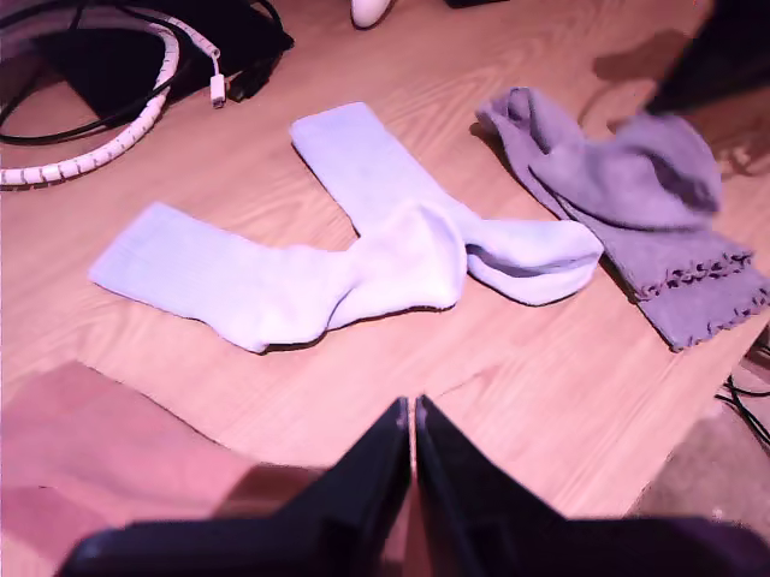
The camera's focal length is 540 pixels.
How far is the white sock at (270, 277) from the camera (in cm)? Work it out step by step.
Physical span ≈ 23.4 cm
Endpoints: (90, 278), (463, 276)
Span in pixels = √((463 - 90)² + (278 - 276)²) = 373 px
Distance from the camera = focal length · physical span / span in pixels = 540 · 23.4 / 373 = 33.9 cm
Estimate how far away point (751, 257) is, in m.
0.36
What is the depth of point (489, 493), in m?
0.09
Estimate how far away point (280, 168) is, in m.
0.41
